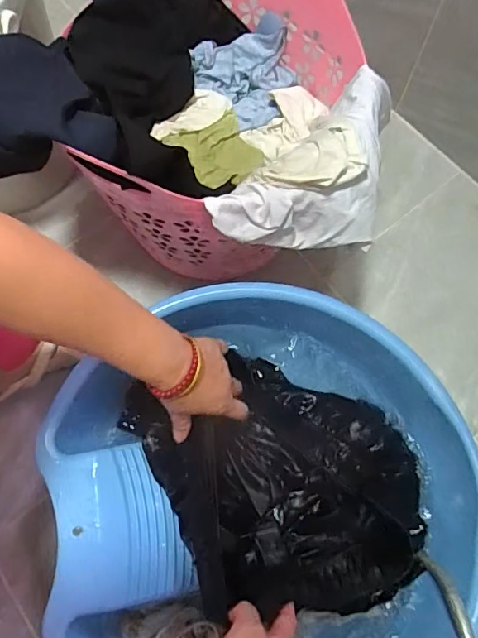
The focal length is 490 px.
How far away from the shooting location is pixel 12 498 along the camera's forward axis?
67.5 centimetres

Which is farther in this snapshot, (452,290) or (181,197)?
(452,290)

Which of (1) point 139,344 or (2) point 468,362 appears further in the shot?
(2) point 468,362

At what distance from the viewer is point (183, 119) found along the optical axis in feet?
1.996

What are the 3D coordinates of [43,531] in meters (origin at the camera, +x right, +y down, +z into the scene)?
(-0.273, 0.295, 0.675)

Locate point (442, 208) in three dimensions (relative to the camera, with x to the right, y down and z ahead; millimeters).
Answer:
(334, -183, 818)

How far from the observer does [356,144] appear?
0.494 meters

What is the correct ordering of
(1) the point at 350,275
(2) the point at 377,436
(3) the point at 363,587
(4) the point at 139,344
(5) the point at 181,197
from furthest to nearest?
(1) the point at 350,275, (2) the point at 377,436, (3) the point at 363,587, (5) the point at 181,197, (4) the point at 139,344

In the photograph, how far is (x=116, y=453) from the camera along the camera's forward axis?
21.35 inches

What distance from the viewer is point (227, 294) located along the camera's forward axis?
588 millimetres

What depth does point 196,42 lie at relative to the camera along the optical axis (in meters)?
0.630

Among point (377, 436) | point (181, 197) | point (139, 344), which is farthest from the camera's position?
point (377, 436)

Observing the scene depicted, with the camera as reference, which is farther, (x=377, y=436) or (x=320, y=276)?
(x=320, y=276)

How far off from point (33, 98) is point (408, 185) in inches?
24.29

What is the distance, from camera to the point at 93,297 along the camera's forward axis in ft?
1.117

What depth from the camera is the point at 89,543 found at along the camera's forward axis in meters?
0.504

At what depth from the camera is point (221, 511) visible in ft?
1.875

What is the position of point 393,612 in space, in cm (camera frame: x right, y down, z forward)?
(17.5, 33.4, 57.5)

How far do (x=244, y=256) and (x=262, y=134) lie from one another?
0.161 metres

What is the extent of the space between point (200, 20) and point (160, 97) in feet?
0.431

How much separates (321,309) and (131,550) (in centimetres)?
33.7

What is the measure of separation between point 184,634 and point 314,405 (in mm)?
299

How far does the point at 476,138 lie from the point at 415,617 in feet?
2.219
